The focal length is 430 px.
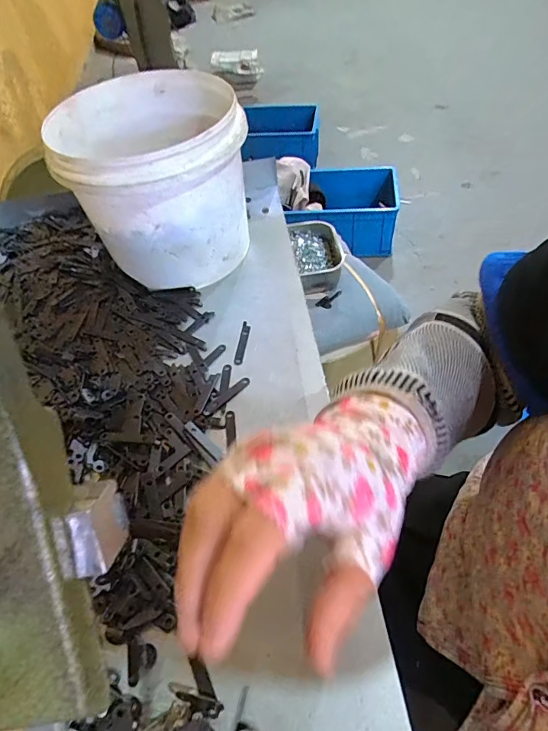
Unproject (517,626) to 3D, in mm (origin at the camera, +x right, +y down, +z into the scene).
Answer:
(147, 157, 249)

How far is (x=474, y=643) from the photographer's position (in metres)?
0.33

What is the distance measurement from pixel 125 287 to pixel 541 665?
0.48 m

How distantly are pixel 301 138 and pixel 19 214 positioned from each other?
5.890ft

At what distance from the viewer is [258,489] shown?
17.6cm

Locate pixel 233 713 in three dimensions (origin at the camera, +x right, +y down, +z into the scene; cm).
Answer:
(-2.4, 20.6, 24.9)

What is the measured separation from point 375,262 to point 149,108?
138.9cm

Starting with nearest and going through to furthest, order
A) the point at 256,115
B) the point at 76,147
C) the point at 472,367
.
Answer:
the point at 472,367 < the point at 76,147 < the point at 256,115

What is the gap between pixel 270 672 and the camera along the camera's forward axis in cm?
26.0

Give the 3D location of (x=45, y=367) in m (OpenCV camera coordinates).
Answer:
(-0.220, 0.002, 0.427)

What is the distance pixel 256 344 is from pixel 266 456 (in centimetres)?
25.5

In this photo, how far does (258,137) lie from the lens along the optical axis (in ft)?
6.80

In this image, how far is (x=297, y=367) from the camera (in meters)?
0.41

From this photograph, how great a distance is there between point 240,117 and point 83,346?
0.896ft

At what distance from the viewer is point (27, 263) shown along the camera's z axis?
1.744 ft

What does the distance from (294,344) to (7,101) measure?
2.49 metres

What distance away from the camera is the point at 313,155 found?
2164mm

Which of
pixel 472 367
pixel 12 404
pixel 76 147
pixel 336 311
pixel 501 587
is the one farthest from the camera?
pixel 336 311

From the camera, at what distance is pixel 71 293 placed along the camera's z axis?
19.20 inches

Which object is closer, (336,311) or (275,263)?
(275,263)

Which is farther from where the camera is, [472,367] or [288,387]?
[288,387]

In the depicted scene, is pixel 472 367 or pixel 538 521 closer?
pixel 538 521

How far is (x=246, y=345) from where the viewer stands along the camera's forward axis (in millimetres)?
441
